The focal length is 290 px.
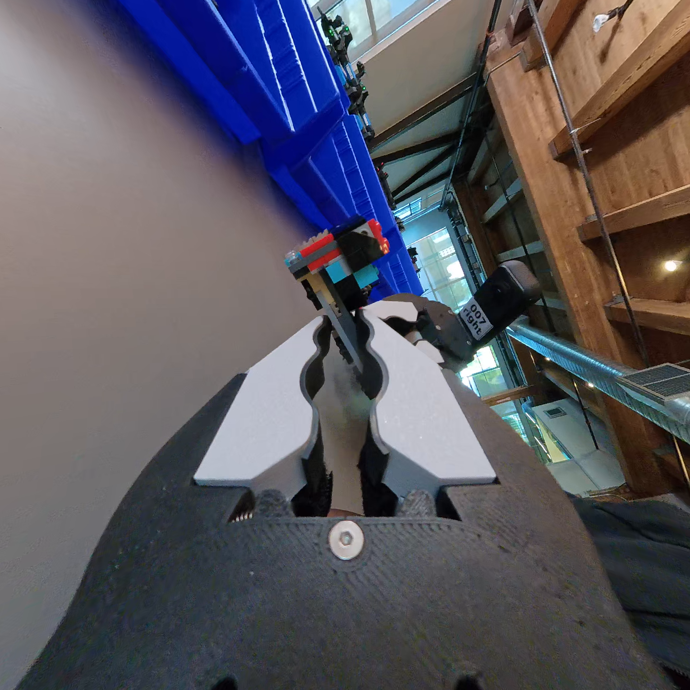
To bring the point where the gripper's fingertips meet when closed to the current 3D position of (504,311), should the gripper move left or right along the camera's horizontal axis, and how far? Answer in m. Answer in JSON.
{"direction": "right", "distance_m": 0.148}

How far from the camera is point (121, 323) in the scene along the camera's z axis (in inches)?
4.54

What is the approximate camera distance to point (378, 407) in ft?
0.267

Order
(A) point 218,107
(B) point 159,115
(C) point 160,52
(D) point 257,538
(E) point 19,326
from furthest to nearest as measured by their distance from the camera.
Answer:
(A) point 218,107 > (C) point 160,52 > (B) point 159,115 > (E) point 19,326 > (D) point 257,538

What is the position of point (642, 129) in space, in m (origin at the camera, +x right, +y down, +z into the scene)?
(3.051, -2.204, 2.966)

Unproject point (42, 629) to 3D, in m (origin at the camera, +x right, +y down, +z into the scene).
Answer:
(-0.074, 0.069, 0.071)

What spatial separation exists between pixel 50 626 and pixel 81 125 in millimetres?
186

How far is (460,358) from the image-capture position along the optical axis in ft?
0.939

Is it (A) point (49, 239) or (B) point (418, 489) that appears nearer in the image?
(B) point (418, 489)

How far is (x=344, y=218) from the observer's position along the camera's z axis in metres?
0.400

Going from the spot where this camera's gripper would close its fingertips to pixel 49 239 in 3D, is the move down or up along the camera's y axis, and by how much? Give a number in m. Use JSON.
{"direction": "up", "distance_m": 0.022}

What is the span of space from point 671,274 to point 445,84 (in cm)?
403.8

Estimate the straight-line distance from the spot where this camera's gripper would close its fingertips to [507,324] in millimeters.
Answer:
202

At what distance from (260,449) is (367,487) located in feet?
0.690

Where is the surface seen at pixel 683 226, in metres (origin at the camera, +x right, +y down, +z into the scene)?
(3.441, -1.200, 2.944)

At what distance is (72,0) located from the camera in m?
0.154

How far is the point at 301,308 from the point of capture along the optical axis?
27.7cm

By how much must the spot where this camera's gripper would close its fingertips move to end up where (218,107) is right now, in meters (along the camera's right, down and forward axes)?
(-0.109, -0.188, 0.097)

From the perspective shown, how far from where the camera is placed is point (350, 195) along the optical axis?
1.644 ft

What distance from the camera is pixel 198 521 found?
0.185 ft

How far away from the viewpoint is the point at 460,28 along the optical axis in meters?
3.563

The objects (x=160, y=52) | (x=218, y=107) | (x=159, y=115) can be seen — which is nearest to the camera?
(x=159, y=115)

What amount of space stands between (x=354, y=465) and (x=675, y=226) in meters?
4.604

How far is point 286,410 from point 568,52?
5588 mm

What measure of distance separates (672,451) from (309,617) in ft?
19.400
